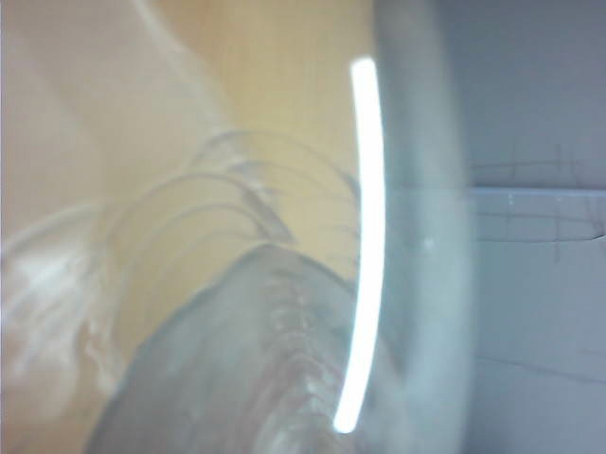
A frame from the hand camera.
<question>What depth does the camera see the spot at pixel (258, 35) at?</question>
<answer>The distance from the camera to the spot at pixel (258, 35) is 0.312 m.</answer>
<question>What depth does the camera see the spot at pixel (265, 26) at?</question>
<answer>The distance from the camera to the spot at pixel (265, 26) is 0.321 m.</answer>
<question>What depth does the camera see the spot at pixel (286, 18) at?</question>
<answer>The distance from the camera to the spot at pixel (286, 18) is 0.351 m.</answer>
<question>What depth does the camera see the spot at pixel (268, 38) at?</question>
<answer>The distance from the camera to the spot at pixel (268, 38) is 0.325 m.</answer>
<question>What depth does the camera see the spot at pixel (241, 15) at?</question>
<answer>The distance from the camera to the spot at pixel (241, 15) is 0.291 m.</answer>
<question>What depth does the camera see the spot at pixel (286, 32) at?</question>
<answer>The distance from the camera to the spot at pixel (286, 32) is 0.352 m.</answer>
